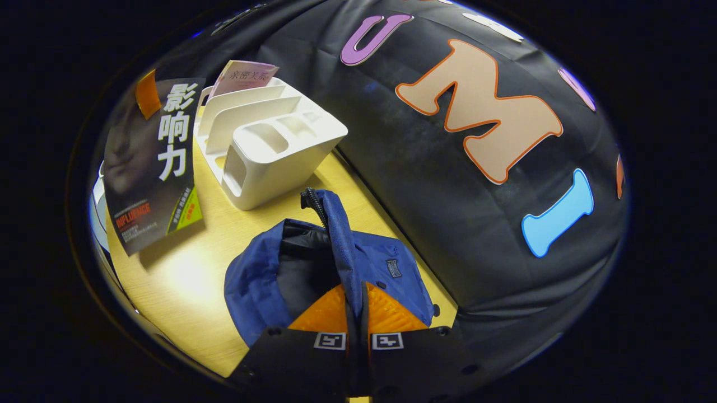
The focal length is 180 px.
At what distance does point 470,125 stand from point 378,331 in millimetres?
440

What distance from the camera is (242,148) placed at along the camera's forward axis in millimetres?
208

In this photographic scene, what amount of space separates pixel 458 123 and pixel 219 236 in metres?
0.559

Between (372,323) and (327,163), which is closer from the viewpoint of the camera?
(372,323)

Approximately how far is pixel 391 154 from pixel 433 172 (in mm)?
131

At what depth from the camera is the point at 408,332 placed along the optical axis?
63 millimetres

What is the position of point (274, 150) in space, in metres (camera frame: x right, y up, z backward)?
(-0.155, 0.116, -0.288)

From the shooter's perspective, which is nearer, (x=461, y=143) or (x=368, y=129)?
(x=461, y=143)

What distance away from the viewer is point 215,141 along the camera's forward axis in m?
0.266

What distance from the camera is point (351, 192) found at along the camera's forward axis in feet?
1.798

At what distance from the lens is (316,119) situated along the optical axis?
0.373m

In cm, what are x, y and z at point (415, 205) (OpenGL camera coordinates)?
(16.3, 0.3, -49.9)

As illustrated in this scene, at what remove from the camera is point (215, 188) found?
273 millimetres

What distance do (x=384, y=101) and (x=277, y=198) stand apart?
1.302ft

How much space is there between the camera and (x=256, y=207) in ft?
1.078

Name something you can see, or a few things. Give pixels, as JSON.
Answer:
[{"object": "schoolbag", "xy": [258, 280]}, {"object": "dark book", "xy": [154, 168]}, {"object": "pale book", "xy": [246, 75]}, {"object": "bookshelf", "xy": [269, 151]}]

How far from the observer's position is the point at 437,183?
430 millimetres

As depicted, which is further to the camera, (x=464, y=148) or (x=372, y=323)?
(x=464, y=148)
